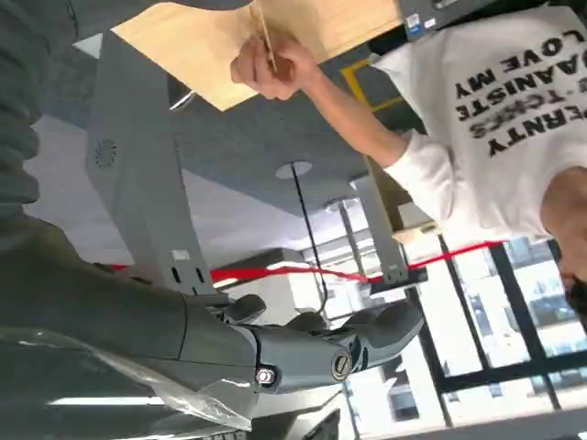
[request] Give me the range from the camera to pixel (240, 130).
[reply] 2.27 meters
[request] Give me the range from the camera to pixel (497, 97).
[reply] 0.76 meters
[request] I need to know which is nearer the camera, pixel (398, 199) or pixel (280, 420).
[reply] pixel (398, 199)
